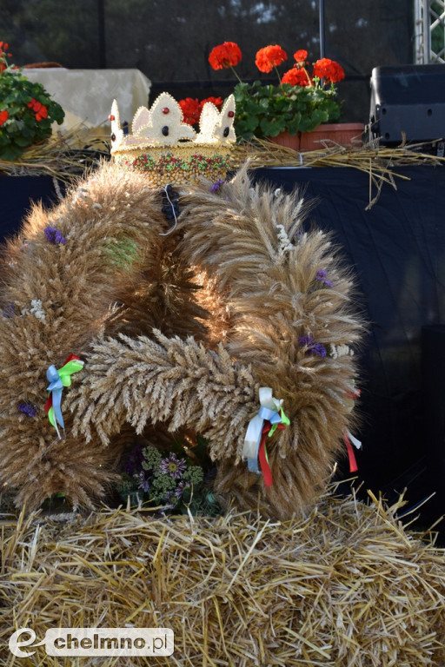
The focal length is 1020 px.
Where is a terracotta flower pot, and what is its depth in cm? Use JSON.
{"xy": [321, 135], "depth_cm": 349.9}
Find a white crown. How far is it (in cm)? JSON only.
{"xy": [173, 126], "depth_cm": 264.1}
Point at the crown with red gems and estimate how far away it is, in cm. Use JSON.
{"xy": [175, 141], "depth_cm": 263.7}
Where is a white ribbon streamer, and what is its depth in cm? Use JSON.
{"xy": [257, 426], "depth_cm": 219.1}
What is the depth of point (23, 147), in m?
3.273
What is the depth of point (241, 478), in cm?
230.7
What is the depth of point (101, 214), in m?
2.373
